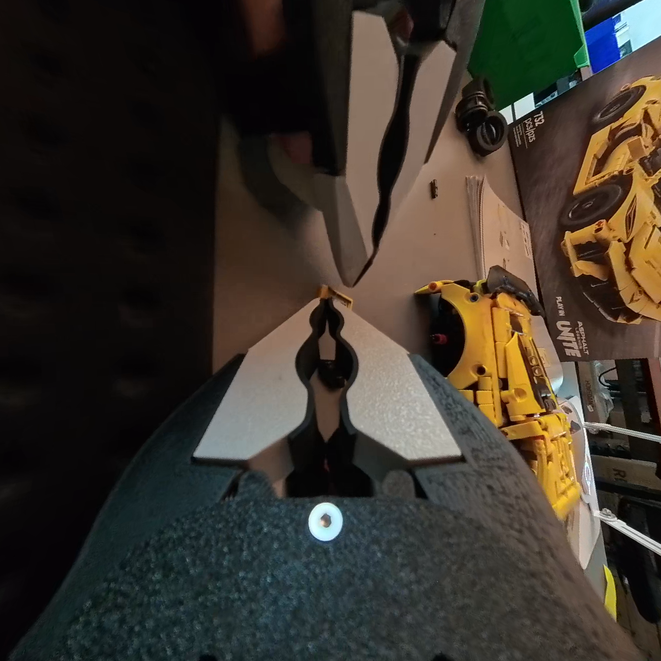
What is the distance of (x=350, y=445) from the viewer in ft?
0.237

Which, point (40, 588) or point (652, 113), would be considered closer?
point (40, 588)

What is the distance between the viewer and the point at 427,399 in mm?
79

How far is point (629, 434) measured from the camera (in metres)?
0.389

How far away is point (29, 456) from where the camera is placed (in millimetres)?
67

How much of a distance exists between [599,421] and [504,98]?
12.596 feet

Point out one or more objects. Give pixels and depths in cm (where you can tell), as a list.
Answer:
- tile (338,295)
- green bin (529,46): 33.0 cm

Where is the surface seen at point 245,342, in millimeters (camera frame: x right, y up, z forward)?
(-39, -5, 127)

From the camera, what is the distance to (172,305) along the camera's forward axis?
0.093 metres

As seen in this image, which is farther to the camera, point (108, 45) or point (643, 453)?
point (643, 453)

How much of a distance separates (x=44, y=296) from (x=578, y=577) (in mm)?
129

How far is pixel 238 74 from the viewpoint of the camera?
0.357ft

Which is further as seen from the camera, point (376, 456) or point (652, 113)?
point (652, 113)

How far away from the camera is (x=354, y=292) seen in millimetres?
177

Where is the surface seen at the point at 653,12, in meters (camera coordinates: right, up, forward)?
(2.895, 2.848, 2.485)

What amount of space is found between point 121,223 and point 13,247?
2.5cm

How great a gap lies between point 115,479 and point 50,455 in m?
0.016

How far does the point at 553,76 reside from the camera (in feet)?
1.176
